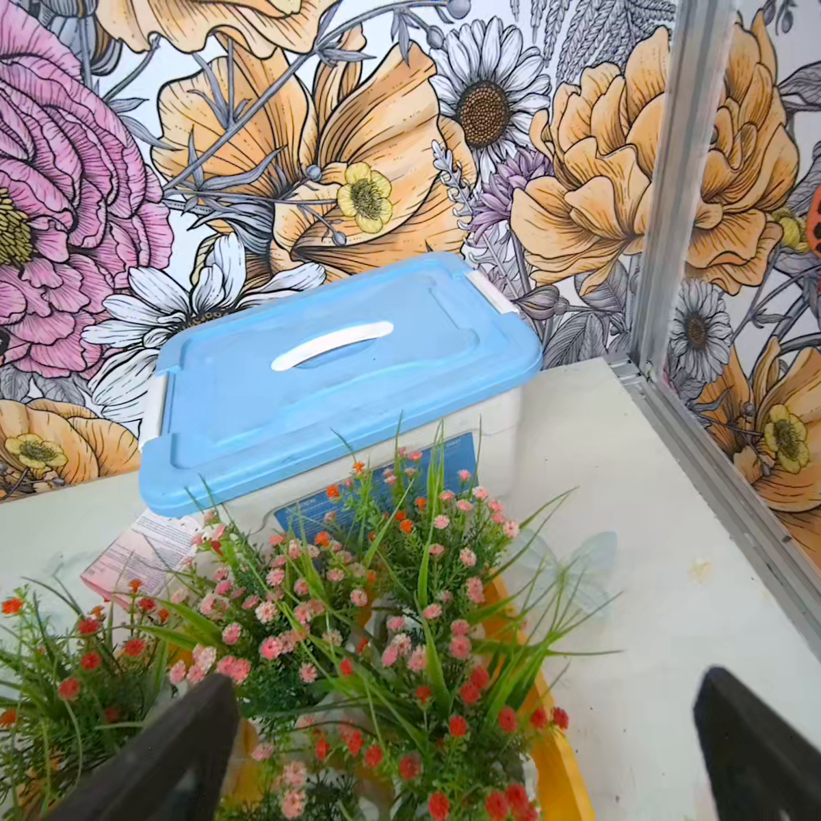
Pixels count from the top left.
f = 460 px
> Quick sanity check: is the blue lid at column 406, row 340 closer than 20 centimetres to the end effector tips? Return a boolean.
False
